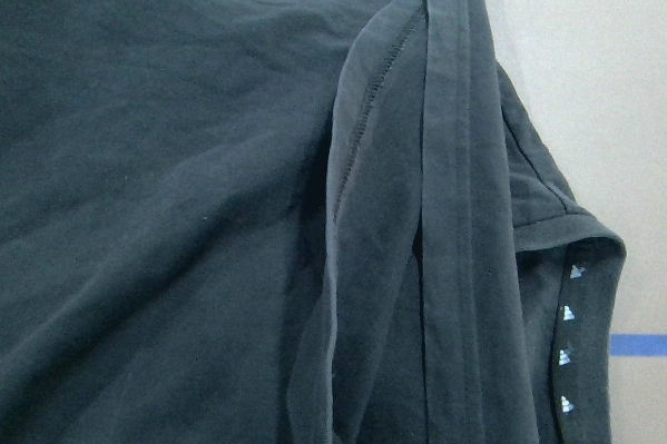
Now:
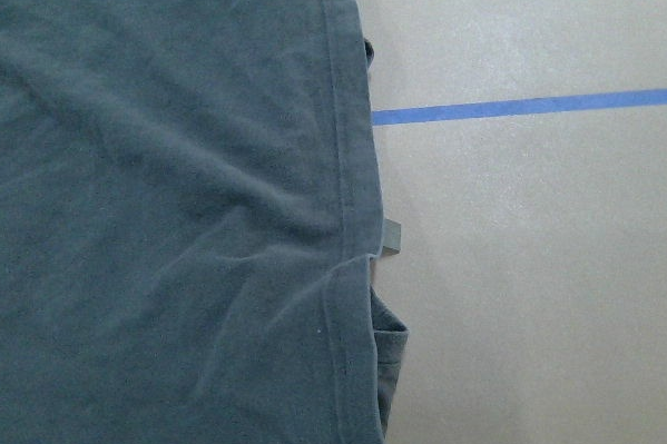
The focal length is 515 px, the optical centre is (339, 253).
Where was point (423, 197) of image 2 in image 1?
out of view
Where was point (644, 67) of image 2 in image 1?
out of view
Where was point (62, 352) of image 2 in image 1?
out of view
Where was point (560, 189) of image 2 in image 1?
out of view
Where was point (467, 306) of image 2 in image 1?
out of view
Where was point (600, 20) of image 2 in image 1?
out of view
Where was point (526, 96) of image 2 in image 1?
out of view
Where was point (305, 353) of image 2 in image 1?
out of view
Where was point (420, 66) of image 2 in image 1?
out of view
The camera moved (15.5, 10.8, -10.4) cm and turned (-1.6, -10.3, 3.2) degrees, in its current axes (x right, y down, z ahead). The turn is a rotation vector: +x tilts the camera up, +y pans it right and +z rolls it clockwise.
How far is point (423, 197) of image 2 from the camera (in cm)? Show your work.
In image 1: out of view, so can't triangulate
Estimated depth ≈ 28.7 cm
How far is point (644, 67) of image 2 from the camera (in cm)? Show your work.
In image 1: out of view, so can't triangulate
Estimated depth ≈ 29.6 cm
